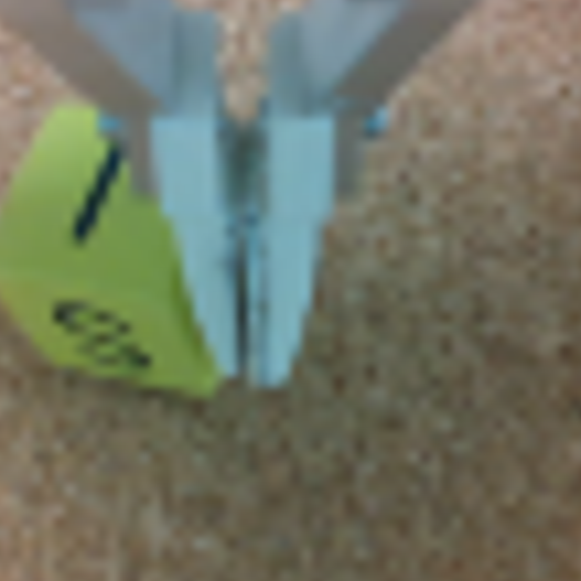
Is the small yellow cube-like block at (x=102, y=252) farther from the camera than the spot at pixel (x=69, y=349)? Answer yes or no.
No.
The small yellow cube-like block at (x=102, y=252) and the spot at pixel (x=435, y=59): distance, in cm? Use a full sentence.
The distance of the small yellow cube-like block at (x=102, y=252) from the spot at pixel (x=435, y=59) is about 9.0 cm.
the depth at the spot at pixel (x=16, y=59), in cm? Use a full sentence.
The estimated depth of the spot at pixel (x=16, y=59) from the camera is 24.1 cm.
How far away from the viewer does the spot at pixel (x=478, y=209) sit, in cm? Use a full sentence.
The distance from the camera to the spot at pixel (x=478, y=209) is 22.0 cm.
